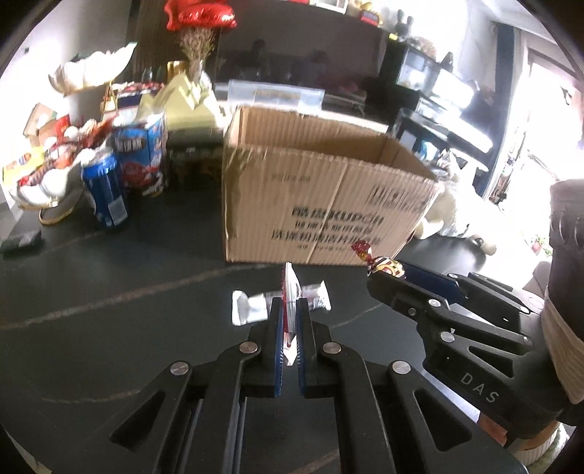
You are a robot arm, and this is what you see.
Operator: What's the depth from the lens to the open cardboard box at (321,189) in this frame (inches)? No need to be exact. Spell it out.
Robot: Eight inches
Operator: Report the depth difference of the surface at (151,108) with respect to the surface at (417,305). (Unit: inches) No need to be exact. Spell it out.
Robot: Eight inches
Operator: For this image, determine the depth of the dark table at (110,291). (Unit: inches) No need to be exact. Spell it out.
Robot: Eight inches
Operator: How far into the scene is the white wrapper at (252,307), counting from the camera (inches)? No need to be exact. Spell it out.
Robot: Nine inches
